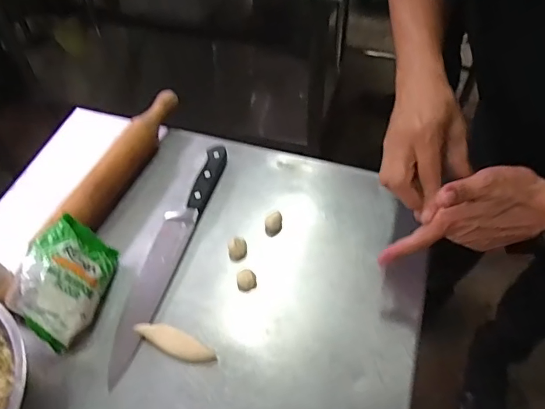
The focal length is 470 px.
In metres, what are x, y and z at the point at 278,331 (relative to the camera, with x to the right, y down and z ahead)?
(0.007, 0.150, 0.551)

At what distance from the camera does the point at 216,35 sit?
212.6 centimetres

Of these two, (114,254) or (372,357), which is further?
(114,254)

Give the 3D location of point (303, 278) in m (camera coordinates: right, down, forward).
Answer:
(0.039, 0.094, 0.594)

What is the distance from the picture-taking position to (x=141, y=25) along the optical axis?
2108 mm

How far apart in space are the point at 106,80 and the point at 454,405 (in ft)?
6.42

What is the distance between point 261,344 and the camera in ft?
1.77

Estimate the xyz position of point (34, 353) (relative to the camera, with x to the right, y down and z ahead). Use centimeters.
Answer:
(-26.8, 16.9, 52.5)

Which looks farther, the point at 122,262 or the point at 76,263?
the point at 122,262

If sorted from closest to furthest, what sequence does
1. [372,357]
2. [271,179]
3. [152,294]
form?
[372,357] → [152,294] → [271,179]

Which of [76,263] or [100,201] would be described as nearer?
[76,263]

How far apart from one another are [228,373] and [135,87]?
1993 millimetres

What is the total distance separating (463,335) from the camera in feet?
4.21

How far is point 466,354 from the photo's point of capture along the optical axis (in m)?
1.27

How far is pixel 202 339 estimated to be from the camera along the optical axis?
54.1 cm

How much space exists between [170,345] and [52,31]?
1.93 m

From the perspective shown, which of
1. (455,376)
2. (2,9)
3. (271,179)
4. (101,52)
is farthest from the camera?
(101,52)

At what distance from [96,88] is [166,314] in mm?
1922

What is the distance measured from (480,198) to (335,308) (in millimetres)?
215

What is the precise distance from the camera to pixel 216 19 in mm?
2061

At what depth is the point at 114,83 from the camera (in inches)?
87.62

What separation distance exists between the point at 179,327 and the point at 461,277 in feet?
3.17

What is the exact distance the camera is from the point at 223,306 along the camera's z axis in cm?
57.0
